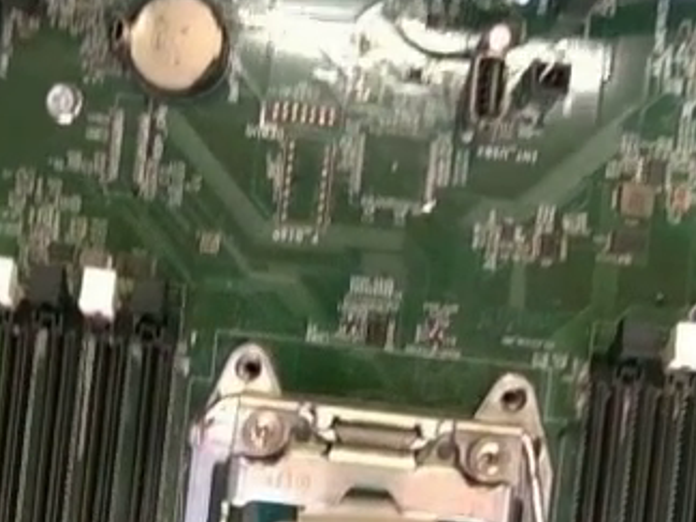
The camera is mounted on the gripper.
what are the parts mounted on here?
They're mounted on a green printed circuit board.

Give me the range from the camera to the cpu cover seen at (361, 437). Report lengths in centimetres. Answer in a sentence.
The distance between the lens and the cpu cover seen at (361, 437) is 17.3 cm.

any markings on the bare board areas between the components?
Yes, there are small white printed labels and outlines, plus lighter green trace lines.

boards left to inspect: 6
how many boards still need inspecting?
There are 6 boards left to inspect.

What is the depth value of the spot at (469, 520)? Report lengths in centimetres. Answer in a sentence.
The camera is separated from the spot at (469, 520) by 17.1 cm.

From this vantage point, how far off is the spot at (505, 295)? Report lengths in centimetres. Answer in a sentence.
From the look of it, the spot at (505, 295) is 18.2 cm from the camera.

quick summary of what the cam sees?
A close view of a green computer motherboard with a metal CPU socket at the bottom, dark memory slots on both sides and a round coin battery at the top left.

